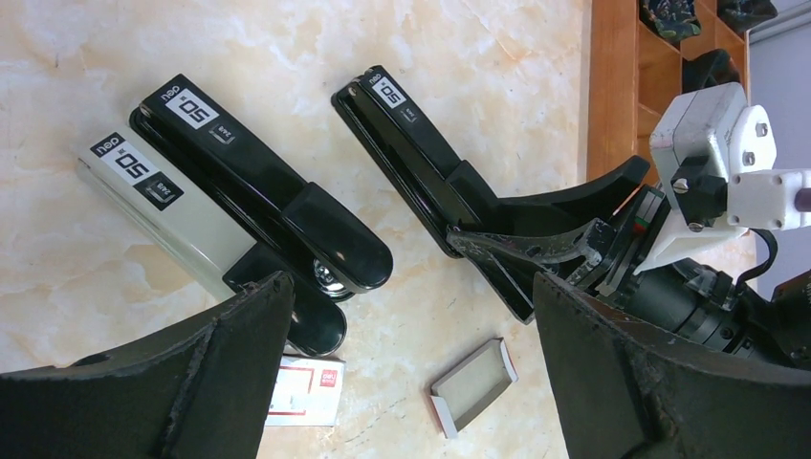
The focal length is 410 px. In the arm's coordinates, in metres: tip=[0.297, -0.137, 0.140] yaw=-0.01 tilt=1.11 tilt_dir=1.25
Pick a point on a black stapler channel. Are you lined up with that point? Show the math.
Black stapler channel: at (322, 246)
Where the gripper would land if it went straight down: (337, 285)
Offset right in the image ≈ -0.011 m
Offset up in the image ≈ 0.019 m
Image right, in the arm's axes = (cos(yaw), sin(yaw)) = (cos(-0.01), sin(-0.01)) = (1.000, -0.010)
Image up, in the arm's axes = (-sin(yaw), cos(yaw)) = (0.010, 1.000)
Move = offset right * image right + offset up * image up = -0.011 * (1.000, -0.010) + 0.019 * (0.010, 1.000) = (-0.011, 0.019) m
Target = tip + move = (0.297, -0.137) + (-0.011, 0.019) = (0.286, -0.118) m
Distance to move = sqrt((-0.011)^2 + 0.019^2) = 0.022 m
Lined up (within 0.02 m)? 0.022 >= 0.02, so no
